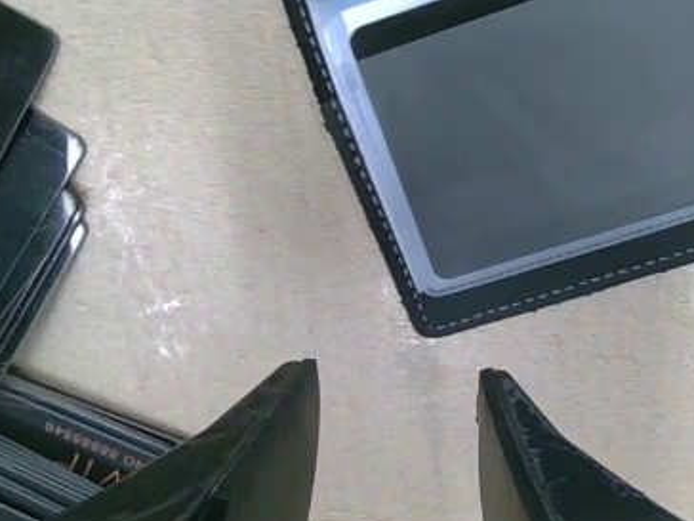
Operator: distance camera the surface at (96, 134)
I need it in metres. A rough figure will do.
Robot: Looks like 0.17 metres.
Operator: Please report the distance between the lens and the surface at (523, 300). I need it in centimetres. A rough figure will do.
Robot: 17 centimetres from the camera.
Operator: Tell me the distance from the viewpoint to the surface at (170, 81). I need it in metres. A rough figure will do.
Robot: The depth is 0.17 metres.
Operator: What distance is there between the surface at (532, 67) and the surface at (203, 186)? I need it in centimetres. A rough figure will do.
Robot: About 7 centimetres, straight-line.
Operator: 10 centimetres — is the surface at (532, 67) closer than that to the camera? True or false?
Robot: False
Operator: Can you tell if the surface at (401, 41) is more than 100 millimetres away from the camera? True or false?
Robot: True
